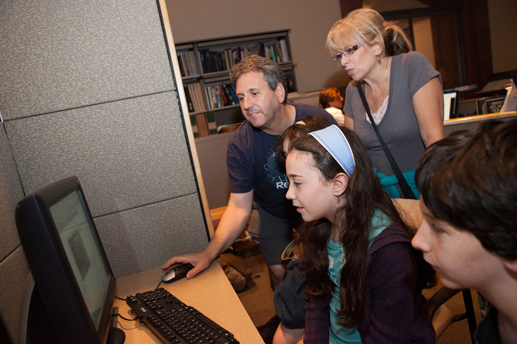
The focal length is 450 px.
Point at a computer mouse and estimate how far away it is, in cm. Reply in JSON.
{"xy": [177, 272], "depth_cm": 136.5}
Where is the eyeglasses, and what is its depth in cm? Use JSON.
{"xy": [348, 52], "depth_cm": 167.0}
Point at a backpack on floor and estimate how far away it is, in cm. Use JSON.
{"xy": [236, 269], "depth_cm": 259.7}
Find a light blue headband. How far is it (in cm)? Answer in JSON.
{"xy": [336, 146], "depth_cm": 120.3}
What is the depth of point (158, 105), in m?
1.432
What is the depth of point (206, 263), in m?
1.410
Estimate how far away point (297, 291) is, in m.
1.323
